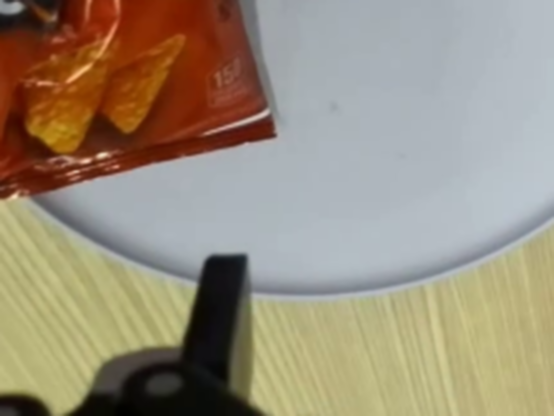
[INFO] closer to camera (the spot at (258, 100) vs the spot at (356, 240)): The spot at (258, 100).
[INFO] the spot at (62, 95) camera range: 11 inches.
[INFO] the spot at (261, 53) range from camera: 13 inches.
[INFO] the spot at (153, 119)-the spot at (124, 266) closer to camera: The spot at (153, 119).
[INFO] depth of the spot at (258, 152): 14 inches.
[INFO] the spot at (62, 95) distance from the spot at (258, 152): 4 inches.
